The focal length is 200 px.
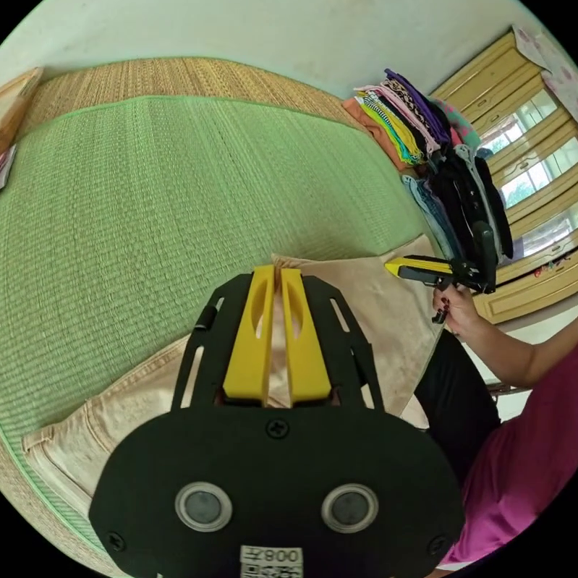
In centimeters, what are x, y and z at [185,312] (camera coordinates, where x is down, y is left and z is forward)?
(4.0, 17.4, 31.7)

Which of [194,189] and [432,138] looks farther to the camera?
[432,138]

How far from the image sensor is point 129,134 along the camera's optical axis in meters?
0.315

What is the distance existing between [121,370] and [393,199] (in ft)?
3.717

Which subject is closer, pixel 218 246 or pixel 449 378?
pixel 218 246

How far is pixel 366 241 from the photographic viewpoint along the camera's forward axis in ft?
2.047

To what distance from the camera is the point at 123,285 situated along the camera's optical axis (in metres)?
0.271

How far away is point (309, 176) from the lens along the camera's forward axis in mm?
578

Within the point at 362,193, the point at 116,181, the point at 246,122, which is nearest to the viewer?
the point at 116,181

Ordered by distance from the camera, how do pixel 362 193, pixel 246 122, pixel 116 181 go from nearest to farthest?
pixel 116 181 < pixel 246 122 < pixel 362 193

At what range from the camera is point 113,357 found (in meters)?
0.235

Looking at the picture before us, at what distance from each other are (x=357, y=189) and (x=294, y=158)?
0.915ft

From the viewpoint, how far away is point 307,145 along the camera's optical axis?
636 millimetres

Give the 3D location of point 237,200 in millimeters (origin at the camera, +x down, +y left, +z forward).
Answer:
(-202, 116, 428)

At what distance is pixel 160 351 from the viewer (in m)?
0.257

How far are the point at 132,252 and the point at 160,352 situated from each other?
18.3 cm

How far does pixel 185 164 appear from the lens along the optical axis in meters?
0.379

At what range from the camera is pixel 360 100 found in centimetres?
98.2

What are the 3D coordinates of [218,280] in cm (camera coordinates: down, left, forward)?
(-1.5, 12.9, 35.9)

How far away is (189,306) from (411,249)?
0.824m

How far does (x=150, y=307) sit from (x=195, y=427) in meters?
0.313

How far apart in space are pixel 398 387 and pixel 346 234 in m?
0.463

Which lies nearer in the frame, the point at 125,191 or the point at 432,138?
the point at 125,191
